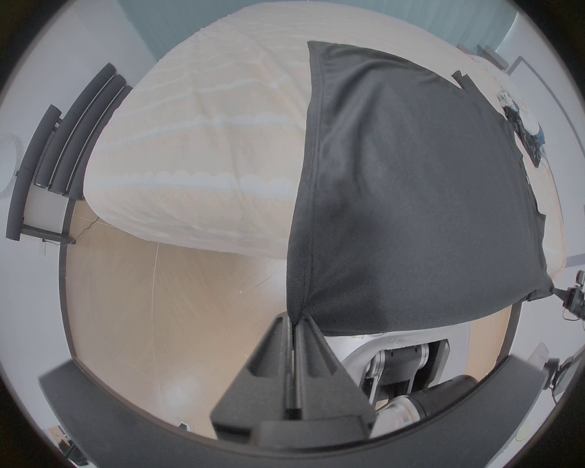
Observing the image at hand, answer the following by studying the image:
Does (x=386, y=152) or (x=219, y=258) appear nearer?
(x=386, y=152)

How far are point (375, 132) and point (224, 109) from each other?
17.6 cm

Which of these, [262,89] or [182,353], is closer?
[262,89]

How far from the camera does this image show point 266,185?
0.462 ft

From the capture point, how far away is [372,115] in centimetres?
13.8

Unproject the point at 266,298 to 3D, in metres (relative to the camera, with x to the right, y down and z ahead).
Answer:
(-0.090, 0.226, 0.532)

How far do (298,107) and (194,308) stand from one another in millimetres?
708

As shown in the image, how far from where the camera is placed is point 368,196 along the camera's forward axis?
14.0 cm

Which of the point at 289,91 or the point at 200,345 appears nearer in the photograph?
the point at 289,91

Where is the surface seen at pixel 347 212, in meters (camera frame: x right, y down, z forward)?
(0.050, -0.020, 0.139)

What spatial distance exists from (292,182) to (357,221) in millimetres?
69

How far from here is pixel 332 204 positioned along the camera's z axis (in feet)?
0.445

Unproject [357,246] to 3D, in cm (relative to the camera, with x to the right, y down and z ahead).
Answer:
(6.0, 1.1, 13.9)

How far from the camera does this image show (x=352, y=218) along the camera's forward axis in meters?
0.140

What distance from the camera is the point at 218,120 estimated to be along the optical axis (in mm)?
150

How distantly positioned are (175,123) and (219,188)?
13.3 cm

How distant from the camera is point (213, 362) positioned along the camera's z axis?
501mm

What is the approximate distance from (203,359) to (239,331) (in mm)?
248

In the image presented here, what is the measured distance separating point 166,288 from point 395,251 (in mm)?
805

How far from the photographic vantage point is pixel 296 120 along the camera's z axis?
5.67 inches

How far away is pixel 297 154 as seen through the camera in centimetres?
13.8
